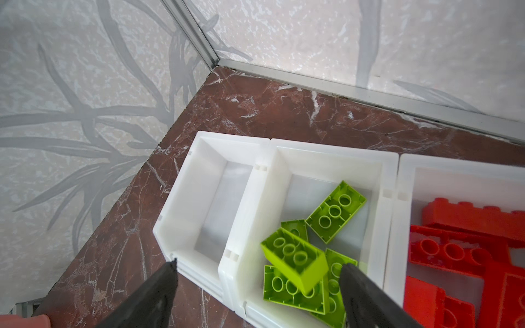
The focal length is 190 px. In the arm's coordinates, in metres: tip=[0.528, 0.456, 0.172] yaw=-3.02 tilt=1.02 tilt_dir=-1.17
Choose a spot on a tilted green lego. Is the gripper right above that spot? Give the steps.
Tilted green lego: at (294, 261)
Going straight down, the gripper lands at: (293, 270)
Gap right in the image ~ 0.002 m
Gap up in the image ~ 0.007 m
Image right, in the arm's axes = (cos(yaw), sin(yaw)) = (cos(-3.02), sin(-3.02)) = (-0.993, -0.121)
Image up, in the arm's axes = (-sin(yaw), cos(yaw)) = (0.121, -0.993)
Move = gap right * image right + gap up * image up = 0.002 * (-0.993, -0.121) + 0.007 * (0.121, -0.993) = (-0.001, -0.007) m
Goal = tip + move = (0.528, 0.456) + (-0.001, -0.007) = (0.527, 0.449) m
Distance to move = sqrt((-0.001)**2 + (-0.007)**2) = 0.007 m
Lined up (within 0.02 m)? 0.007 < 0.02, so yes
